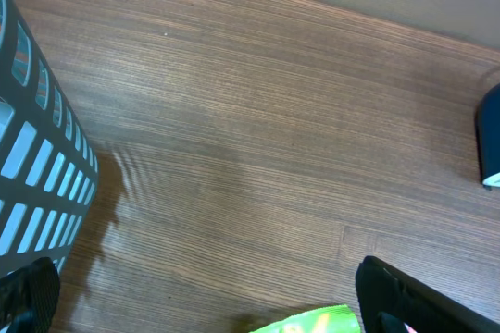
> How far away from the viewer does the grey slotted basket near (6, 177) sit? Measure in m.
around 0.136 m
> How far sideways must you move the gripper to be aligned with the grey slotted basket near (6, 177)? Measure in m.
left by 0.091 m
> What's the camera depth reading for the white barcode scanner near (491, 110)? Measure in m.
around 0.340 m
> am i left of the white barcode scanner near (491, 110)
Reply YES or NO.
YES
